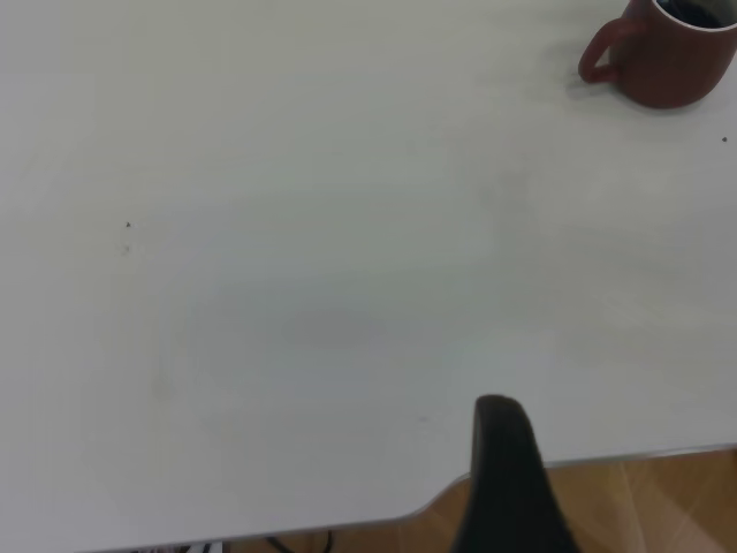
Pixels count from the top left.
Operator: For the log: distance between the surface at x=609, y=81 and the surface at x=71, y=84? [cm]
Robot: Looks like 45.0 centimeters.
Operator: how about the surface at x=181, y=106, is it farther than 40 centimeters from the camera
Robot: yes
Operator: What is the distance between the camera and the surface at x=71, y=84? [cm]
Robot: 59.8 centimeters from the camera.
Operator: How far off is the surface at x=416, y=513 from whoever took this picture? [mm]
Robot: I'd say 446 millimeters.
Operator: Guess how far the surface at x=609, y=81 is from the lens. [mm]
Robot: It's 592 millimeters away.
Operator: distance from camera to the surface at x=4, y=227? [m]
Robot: Maybe 0.536 meters.
